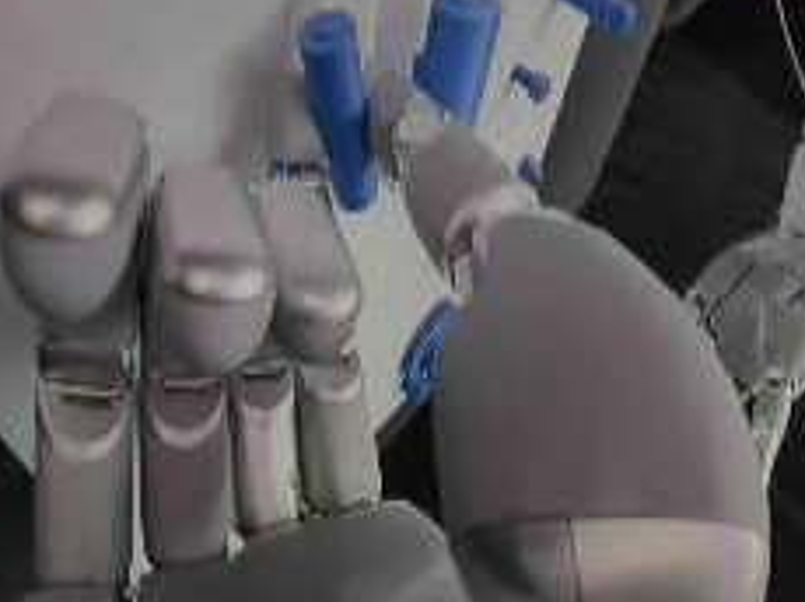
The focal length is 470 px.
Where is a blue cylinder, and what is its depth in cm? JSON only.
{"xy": [460, 29], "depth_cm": 14.2}
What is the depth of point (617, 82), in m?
0.54
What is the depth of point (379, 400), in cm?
35.5
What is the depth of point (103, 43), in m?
0.09
